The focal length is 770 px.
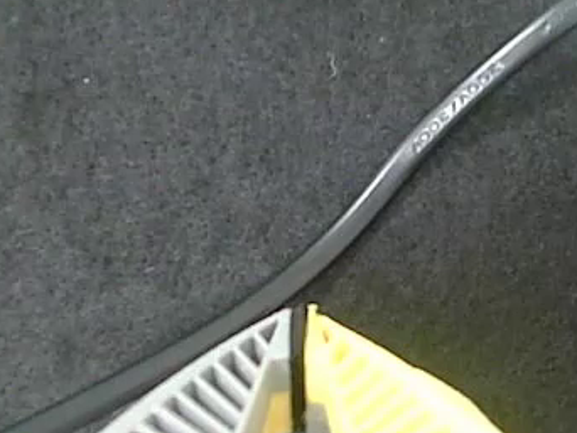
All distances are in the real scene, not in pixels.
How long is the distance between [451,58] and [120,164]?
63 millimetres

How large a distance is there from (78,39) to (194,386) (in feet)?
0.24

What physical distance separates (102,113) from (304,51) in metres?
0.04

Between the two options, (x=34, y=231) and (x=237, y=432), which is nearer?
(x=237, y=432)

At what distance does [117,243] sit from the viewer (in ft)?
0.47

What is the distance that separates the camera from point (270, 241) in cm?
13.8

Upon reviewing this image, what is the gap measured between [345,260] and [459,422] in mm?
45

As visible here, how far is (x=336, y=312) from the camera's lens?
13.5 centimetres

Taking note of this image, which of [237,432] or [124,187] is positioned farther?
[124,187]

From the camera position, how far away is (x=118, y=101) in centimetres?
14.4

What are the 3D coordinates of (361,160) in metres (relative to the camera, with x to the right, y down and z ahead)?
(0.013, -0.010, 0.136)

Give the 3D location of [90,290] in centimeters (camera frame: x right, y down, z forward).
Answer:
(-3.6, 1.4, 14.3)

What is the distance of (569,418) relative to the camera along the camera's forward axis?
12.7 centimetres

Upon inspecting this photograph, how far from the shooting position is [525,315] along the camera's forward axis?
129mm

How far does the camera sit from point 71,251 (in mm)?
144

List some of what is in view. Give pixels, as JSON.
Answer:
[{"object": "black cord", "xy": [441, 132]}]

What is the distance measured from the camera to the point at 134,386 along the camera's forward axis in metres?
0.14
